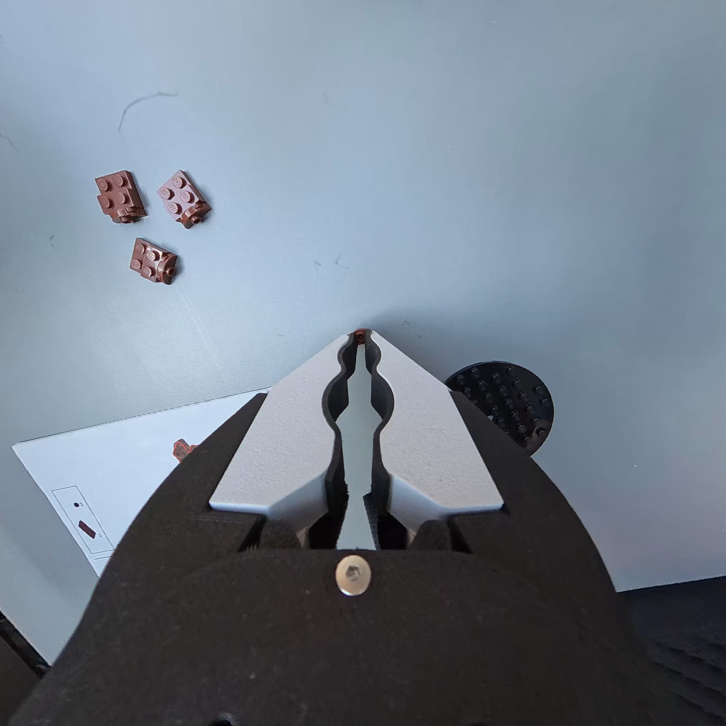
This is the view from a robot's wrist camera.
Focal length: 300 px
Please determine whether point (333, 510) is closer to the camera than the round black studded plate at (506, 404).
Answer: Nope.
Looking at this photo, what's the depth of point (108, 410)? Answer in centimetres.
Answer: It's 18 centimetres away.
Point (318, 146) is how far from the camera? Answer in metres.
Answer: Roughly 0.13 metres from the viewpoint.
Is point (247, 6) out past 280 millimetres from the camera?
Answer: Nope.
